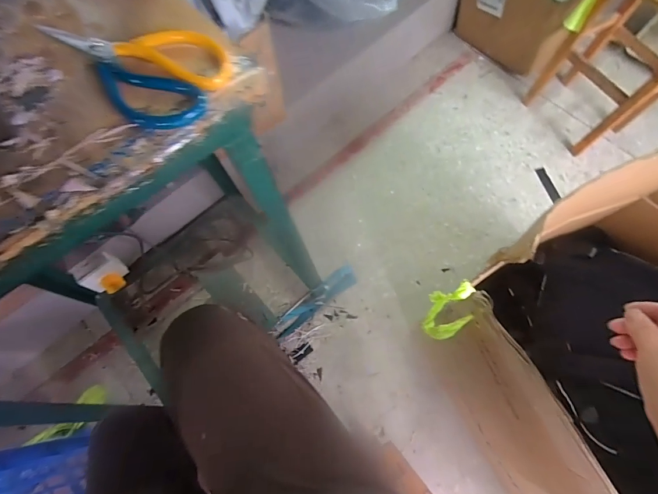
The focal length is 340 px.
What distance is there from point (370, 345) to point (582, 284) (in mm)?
534

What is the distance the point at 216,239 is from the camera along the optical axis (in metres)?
1.103

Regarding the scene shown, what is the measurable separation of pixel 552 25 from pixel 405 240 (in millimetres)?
836

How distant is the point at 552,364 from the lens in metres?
0.696

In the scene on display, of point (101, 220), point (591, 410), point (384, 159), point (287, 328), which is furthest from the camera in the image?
point (384, 159)

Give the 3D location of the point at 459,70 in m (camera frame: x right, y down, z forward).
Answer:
(0.516, -0.701, 1.335)

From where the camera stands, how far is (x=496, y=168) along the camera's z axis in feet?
3.869

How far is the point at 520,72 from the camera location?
128.1 centimetres

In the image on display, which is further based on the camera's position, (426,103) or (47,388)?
(426,103)

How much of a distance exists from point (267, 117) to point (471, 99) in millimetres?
871

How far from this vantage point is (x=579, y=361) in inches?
26.49

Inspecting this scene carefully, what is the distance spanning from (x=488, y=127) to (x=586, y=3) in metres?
0.405

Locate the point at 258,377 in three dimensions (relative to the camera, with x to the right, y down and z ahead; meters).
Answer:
(-0.084, 0.155, 0.401)

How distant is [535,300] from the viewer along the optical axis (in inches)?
29.48

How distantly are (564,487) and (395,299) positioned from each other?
0.599m

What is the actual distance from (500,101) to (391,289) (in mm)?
880

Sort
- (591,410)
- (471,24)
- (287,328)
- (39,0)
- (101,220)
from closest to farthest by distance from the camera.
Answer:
(39,0), (591,410), (101,220), (287,328), (471,24)

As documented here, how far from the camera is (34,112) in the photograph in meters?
0.285

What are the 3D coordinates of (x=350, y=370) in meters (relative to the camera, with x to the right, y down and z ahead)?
(0.062, 0.352, 0.961)

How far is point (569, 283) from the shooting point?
2.431 feet

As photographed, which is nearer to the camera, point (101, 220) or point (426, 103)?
point (101, 220)

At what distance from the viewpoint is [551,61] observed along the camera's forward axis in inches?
45.14

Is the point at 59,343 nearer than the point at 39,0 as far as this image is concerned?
No
